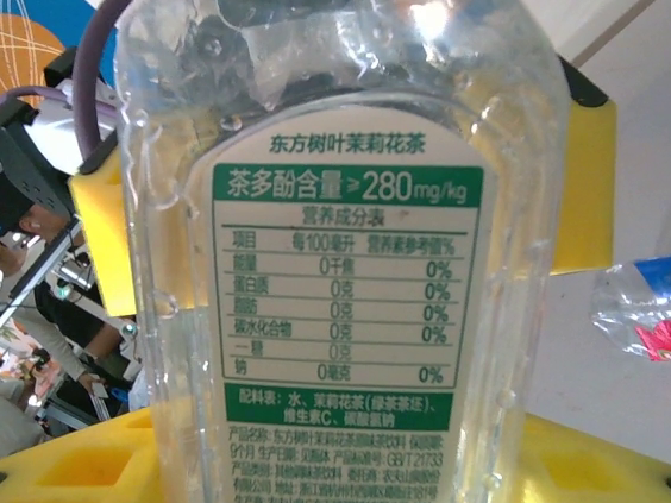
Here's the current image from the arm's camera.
> please estimate depth for the tea bottle at (343, 269)
Use centimeters. Use a full sentence.
The z-distance from the camera to the tea bottle at (343, 269) is 6.2 cm.
> How far off is the crushed bottle at (664, 310) from whoever took this picture? Use centimeters. Use a full sentence.
The picture puts the crushed bottle at (664, 310) at a depth of 26.8 cm.
> How far away from the viewer does the point at (657, 406) sit? Use centimeters. Use a full sentence.
The range from the camera to the point at (657, 406) is 28.2 cm.
> depth of the point at (303, 238)
Use centimeters. Tell me briefly.
The camera depth at the point at (303, 238) is 6.2 cm.
> What depth does the camera see the point at (58, 77) at? Use centimeters. Use a full sentence.
The camera sees the point at (58, 77) at a depth of 35.5 cm.
